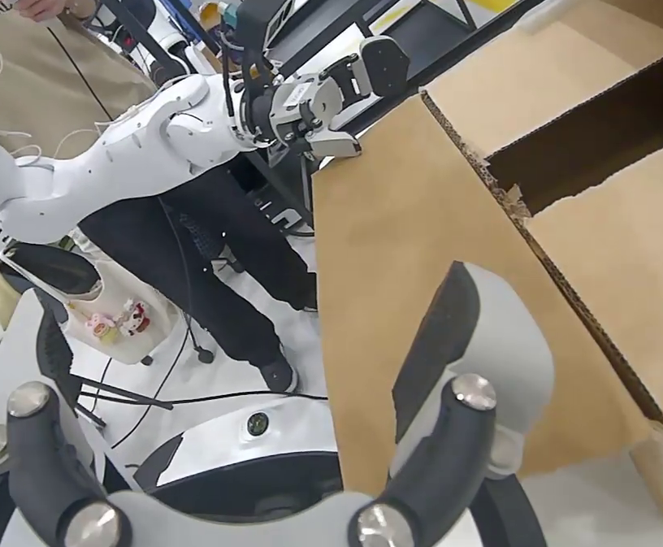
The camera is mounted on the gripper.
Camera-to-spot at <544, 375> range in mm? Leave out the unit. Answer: 86
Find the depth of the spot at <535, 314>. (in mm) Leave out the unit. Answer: 192
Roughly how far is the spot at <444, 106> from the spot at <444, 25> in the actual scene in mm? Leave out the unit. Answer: 1611
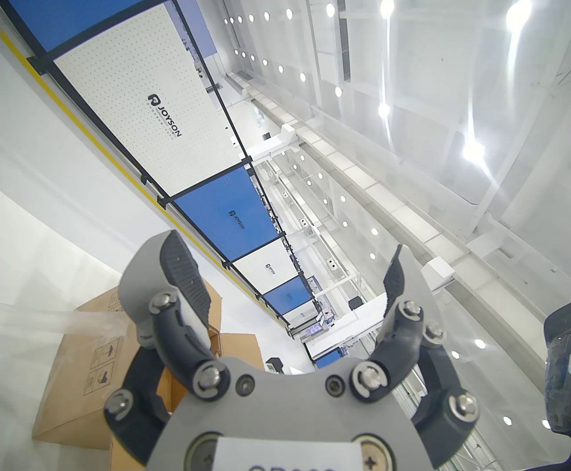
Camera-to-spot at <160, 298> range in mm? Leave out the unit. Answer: 80
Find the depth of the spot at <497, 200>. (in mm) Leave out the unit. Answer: 3949
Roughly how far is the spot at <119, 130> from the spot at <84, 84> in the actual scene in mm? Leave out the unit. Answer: 411
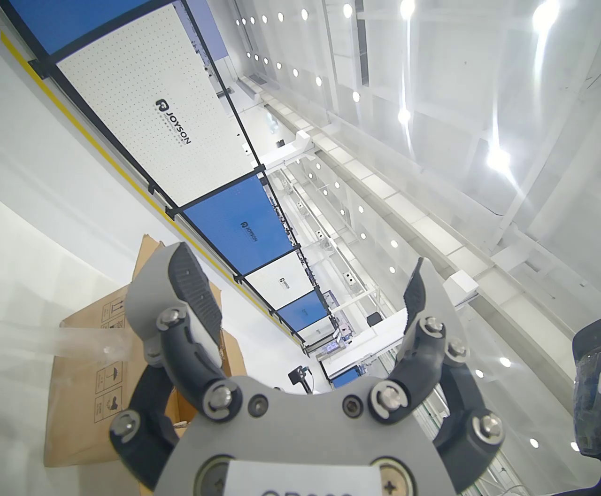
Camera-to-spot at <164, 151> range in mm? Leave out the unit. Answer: 2080
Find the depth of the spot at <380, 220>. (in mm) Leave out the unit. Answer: 6641
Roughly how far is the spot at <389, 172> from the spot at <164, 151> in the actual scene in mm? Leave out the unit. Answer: 5587
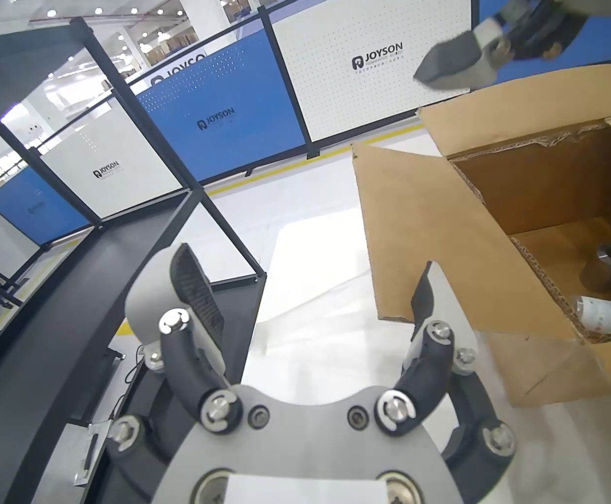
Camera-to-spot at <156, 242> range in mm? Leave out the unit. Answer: 408
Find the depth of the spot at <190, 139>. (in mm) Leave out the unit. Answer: 2172
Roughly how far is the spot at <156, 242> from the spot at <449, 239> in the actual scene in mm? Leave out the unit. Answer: 439
